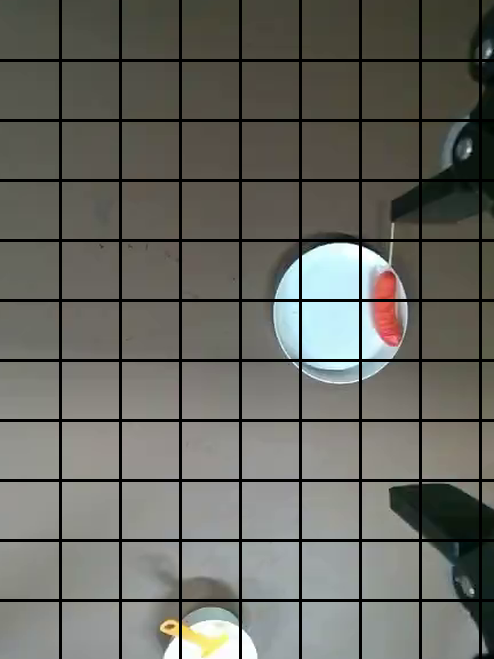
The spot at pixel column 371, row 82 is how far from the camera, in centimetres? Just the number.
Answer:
59.1
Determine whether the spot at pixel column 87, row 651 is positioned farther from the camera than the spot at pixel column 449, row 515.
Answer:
yep
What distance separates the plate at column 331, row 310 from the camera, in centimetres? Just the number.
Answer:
59.2
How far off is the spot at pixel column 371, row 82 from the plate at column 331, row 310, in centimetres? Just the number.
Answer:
31.1
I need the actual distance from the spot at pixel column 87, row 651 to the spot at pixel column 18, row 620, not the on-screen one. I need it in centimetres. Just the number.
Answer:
9.6
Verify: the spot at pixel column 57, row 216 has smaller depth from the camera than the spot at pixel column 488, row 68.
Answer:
nope
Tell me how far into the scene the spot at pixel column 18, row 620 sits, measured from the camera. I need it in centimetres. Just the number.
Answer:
55.3
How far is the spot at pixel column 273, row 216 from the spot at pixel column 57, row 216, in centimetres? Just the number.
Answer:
27.3
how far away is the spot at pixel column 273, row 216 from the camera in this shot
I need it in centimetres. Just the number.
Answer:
58.0
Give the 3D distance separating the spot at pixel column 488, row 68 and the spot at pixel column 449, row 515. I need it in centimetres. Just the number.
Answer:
10.6
